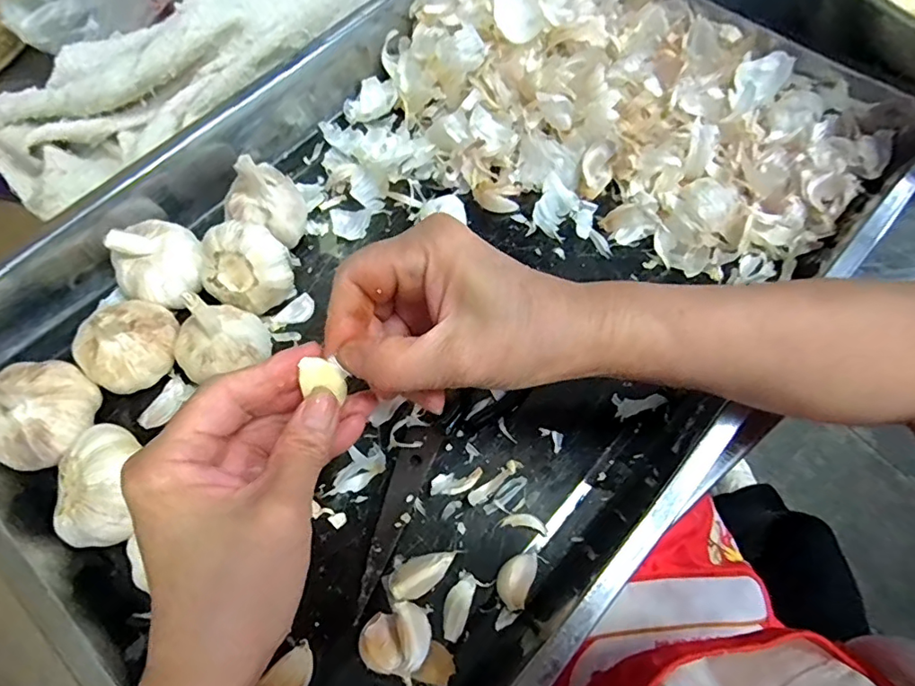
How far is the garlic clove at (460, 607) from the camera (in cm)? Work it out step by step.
Opposite edges: (466, 572), (447, 641)
Actual size ≈ 3.8 cm
Apparent size = sqrt((466 - 447)^2 + (641 - 572)^2) = 72 px
Focal length ≈ 530 px
Depth = focal length * actual size / apparent size = 530 * 3.8 / 72 = 28.0 cm
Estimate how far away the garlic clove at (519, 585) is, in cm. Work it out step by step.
Opposite edges: (531, 553), (509, 611)
Actual size ≈ 3.4 cm
Apparent size = sqrt((531 - 509)^2 + (611 - 553)^2) = 62 px
Depth = focal length * actual size / apparent size = 530 * 3.4 / 62 = 29.1 cm
